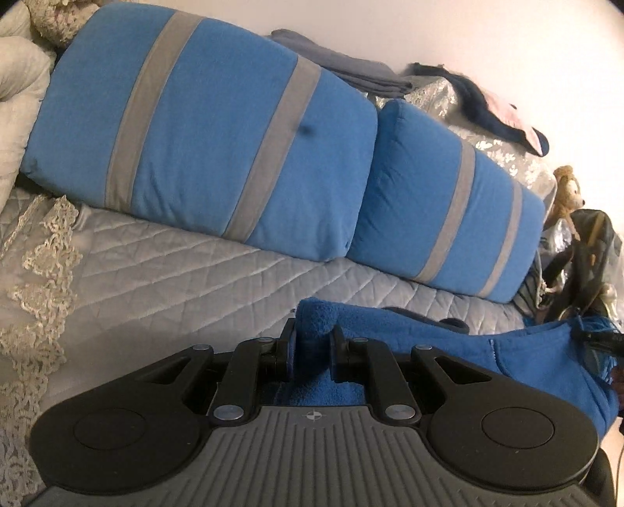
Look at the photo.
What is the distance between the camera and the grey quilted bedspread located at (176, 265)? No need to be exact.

Roughly 36 centimetres from the viewpoint.

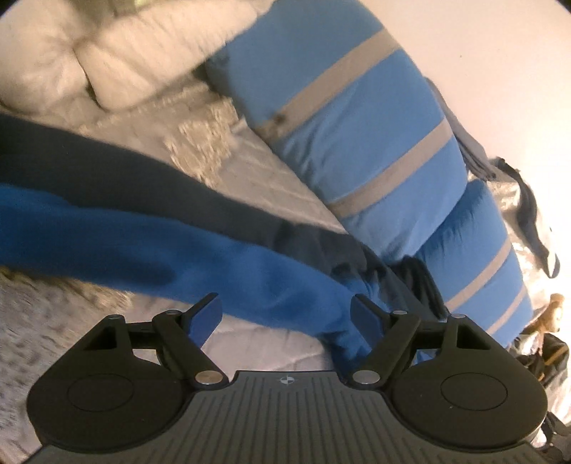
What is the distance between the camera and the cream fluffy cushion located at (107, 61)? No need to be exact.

Roughly 19 centimetres from the viewpoint.

